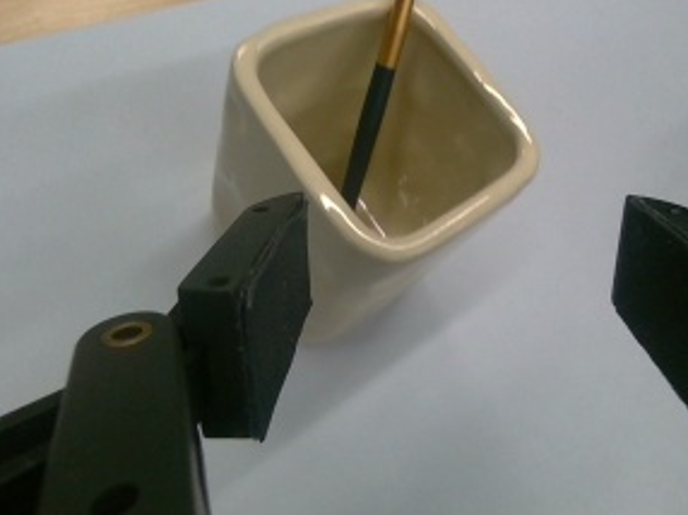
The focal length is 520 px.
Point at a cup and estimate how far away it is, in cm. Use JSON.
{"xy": [455, 157], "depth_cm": 20.2}
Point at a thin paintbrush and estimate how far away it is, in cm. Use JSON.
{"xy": [374, 109], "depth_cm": 18.3}
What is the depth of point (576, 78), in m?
0.39
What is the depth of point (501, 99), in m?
0.18
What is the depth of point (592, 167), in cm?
35.0
